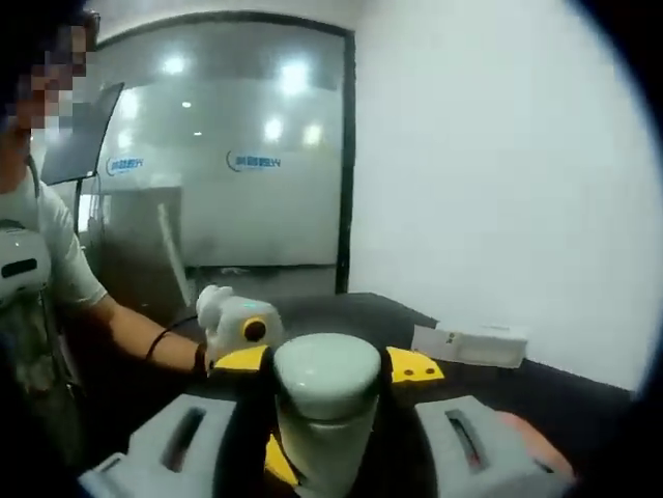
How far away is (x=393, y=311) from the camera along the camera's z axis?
630mm

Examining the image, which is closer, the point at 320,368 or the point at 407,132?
the point at 320,368

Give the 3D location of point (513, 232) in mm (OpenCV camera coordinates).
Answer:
(391, -32, 343)

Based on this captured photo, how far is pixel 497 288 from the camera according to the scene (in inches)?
14.87

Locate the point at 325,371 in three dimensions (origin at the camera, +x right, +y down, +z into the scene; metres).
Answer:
(-0.002, 0.054, 0.085)

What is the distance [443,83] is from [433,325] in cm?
70.9

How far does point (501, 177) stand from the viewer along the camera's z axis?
35.8 centimetres

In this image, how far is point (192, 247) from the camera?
805 millimetres

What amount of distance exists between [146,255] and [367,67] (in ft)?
4.52

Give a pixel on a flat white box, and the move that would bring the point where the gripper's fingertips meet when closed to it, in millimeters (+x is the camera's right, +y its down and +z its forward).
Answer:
(471, 344), offset (251, 123, 184)

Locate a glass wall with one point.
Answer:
(238,156)

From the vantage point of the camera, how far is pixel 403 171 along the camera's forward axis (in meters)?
0.68

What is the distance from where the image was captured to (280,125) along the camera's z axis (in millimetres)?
868

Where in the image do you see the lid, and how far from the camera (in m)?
[326, 374], 0.083 m

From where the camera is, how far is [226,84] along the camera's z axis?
740mm

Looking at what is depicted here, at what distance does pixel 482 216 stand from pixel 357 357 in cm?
49.0

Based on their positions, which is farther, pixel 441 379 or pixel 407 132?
pixel 407 132

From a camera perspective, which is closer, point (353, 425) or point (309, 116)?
point (353, 425)

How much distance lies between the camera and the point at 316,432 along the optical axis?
75 millimetres

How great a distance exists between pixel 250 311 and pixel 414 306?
1.916ft
